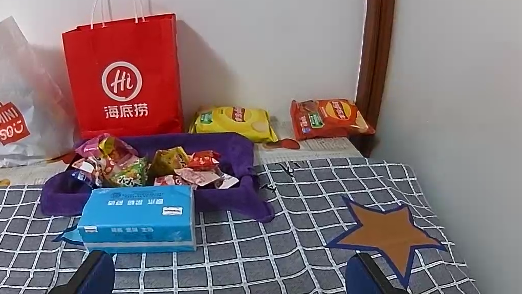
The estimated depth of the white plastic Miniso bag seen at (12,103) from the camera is 20.8in.
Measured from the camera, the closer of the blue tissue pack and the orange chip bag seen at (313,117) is the blue tissue pack.
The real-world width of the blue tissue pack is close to 3.6in.
